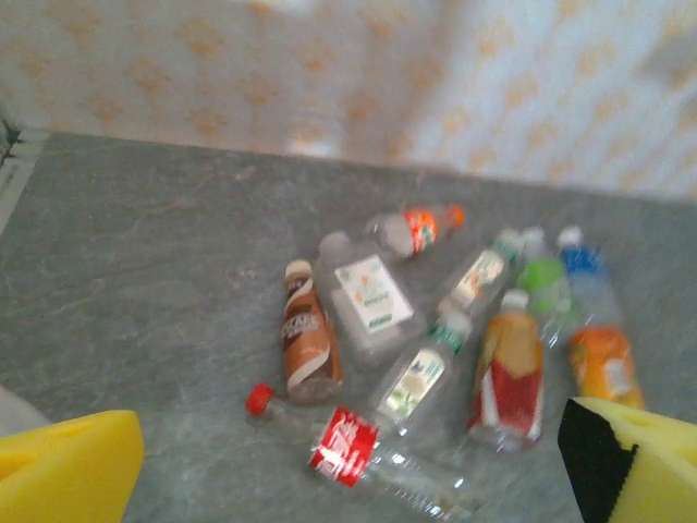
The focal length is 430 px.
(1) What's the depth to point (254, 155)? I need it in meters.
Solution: 0.650 m
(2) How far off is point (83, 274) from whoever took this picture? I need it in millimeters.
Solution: 495 mm
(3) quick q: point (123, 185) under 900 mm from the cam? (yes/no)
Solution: yes
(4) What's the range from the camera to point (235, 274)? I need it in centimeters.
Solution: 53.3 cm
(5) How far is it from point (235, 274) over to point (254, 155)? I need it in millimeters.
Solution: 212 mm
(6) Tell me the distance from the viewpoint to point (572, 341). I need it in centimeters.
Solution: 53.5 cm
